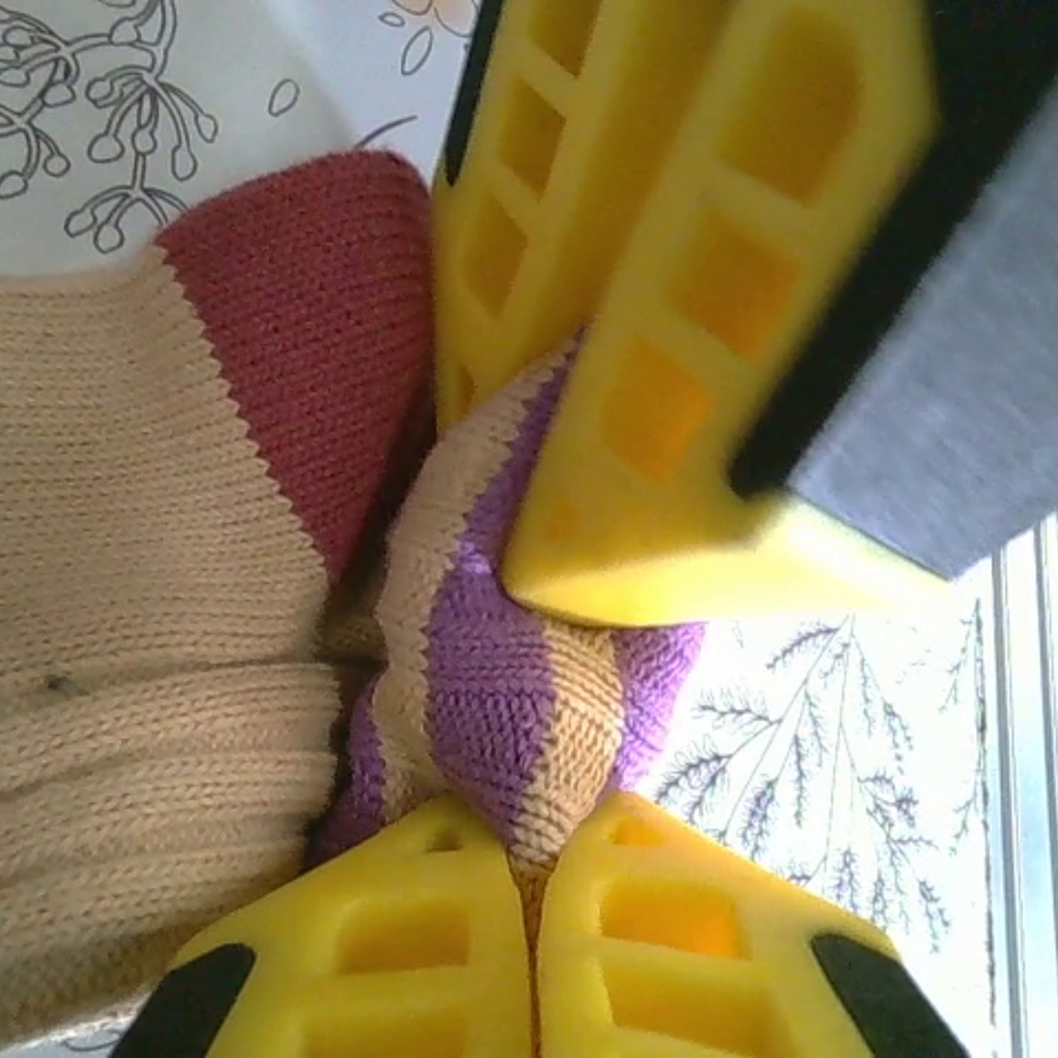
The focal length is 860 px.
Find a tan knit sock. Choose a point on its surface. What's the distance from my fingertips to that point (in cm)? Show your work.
Where the fingertips would meet: at (530, 844), depth ≈ 9.4 cm
Tan knit sock: at (89, 494), depth ≈ 8.5 cm
Forward = object depth − fingertip depth = 8.5 − 9.4 = -0.9 cm
Right of the fingertips ≈ -4.4 cm
Down from the fingertips ≈ -3.8 cm
Straight-line distance = √(forward² + right² + down²) = √((-0.9)² + (-4.4)² + (-3.8)²) = 5.9 cm
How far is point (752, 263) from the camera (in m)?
0.06
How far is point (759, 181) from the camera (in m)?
0.06
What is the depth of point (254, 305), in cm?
8.8
